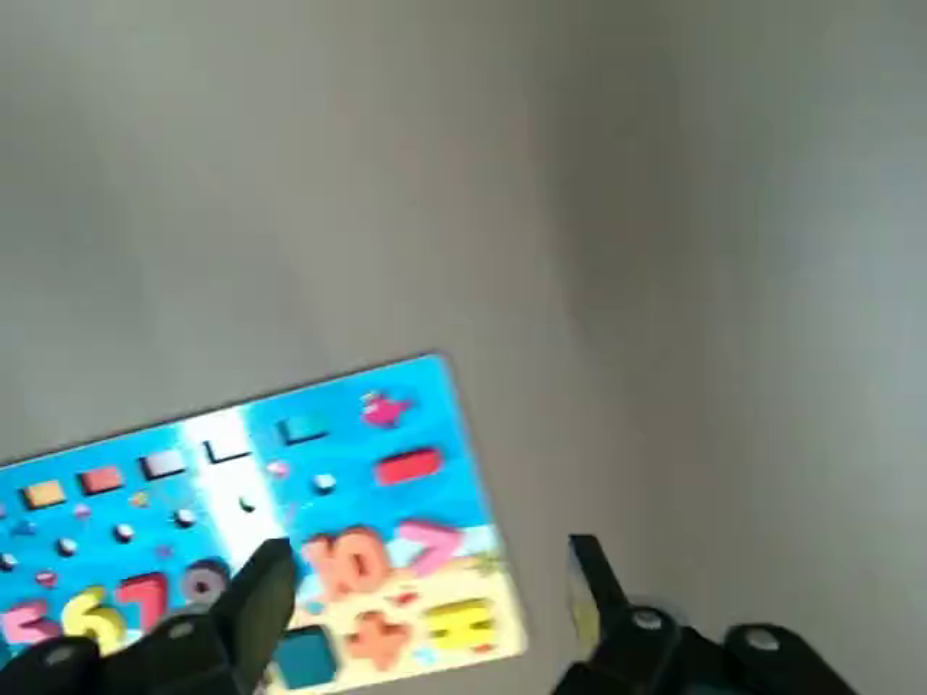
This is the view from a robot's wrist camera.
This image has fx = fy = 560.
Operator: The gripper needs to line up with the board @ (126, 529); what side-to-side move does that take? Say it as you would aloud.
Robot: Left seven inches
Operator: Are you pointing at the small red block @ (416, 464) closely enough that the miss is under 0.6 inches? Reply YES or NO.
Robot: NO
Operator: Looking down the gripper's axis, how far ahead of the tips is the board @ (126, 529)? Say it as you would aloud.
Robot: Six inches
